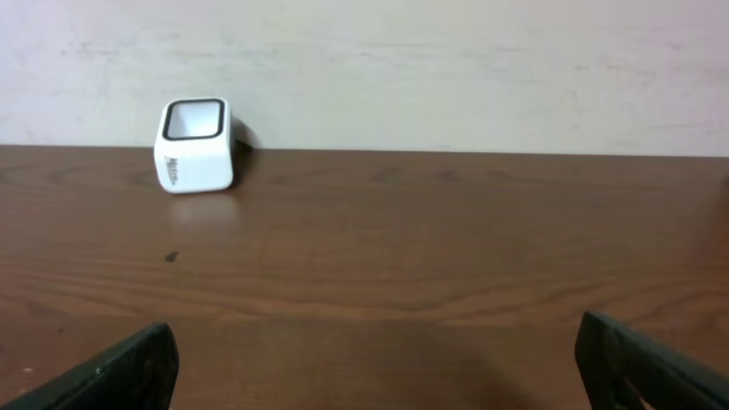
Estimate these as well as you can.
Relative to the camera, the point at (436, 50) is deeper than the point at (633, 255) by thirteen centimetres.
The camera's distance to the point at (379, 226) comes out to forty-three centimetres.
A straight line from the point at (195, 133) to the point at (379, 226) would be twenty-six centimetres long.
